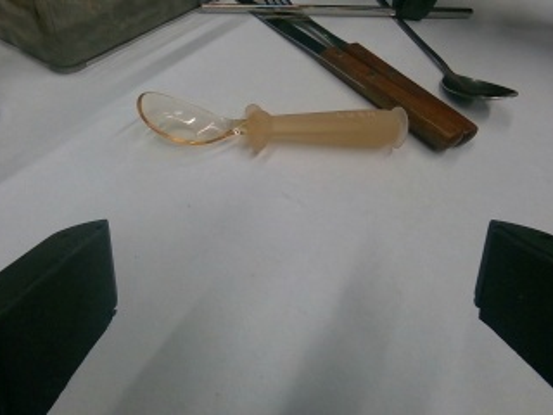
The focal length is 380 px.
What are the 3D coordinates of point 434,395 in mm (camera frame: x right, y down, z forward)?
(51, 60, 122)

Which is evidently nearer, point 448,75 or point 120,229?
point 120,229

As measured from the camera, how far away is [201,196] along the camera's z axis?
0.155 meters

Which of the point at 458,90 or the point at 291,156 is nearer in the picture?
the point at 291,156

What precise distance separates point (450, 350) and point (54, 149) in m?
0.175

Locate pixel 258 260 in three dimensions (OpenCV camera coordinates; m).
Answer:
(-0.007, 0.020, 0.141)

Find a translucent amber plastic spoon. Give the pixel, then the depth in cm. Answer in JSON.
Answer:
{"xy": [275, 127], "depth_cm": 17.9}

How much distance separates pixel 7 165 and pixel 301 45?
0.181 metres

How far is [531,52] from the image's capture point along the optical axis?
310 mm

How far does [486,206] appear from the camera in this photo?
18.4 cm

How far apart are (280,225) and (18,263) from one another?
3.96 inches

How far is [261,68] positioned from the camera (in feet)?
0.731

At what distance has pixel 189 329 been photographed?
4.72 inches

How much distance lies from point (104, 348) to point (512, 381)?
13.5 cm

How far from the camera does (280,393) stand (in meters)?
0.113

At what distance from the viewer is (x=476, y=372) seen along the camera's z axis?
0.130m

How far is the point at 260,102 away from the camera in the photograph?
0.202m

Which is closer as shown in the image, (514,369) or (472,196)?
(514,369)
